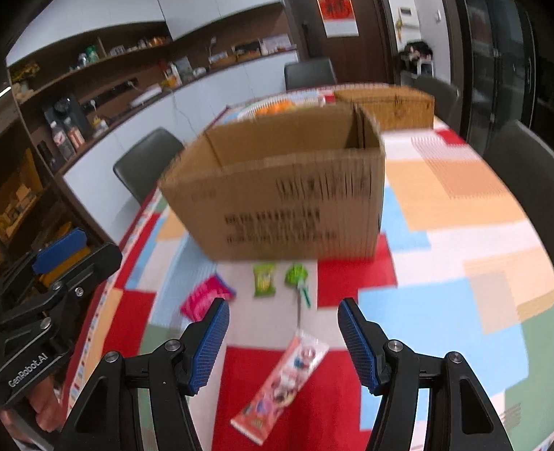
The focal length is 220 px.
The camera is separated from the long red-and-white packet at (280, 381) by 17.9 cm.
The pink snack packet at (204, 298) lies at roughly 25.1 cm from the camera.
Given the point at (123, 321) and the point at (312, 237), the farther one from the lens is the point at (123, 321).
